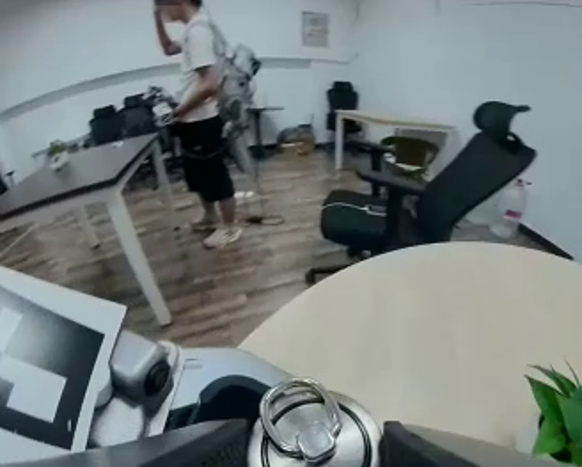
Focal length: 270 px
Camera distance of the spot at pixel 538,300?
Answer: Close to 0.31 metres.
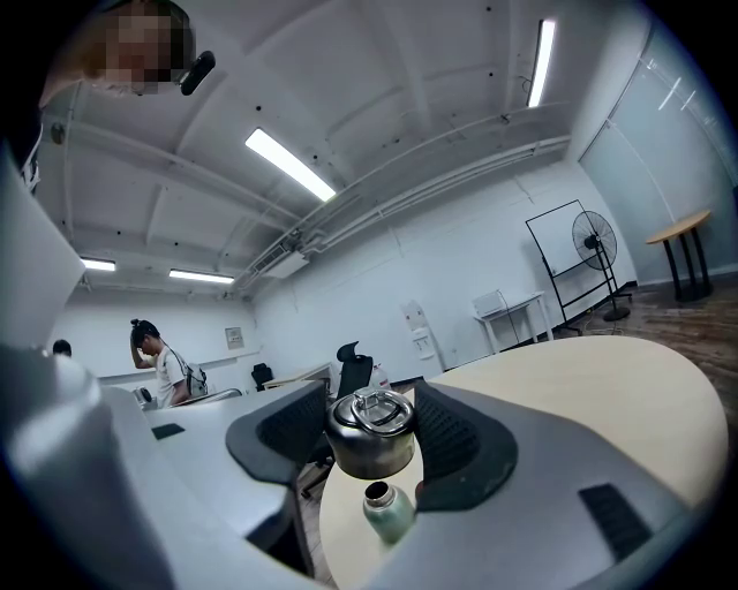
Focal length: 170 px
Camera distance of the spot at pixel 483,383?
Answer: Close to 0.56 metres.
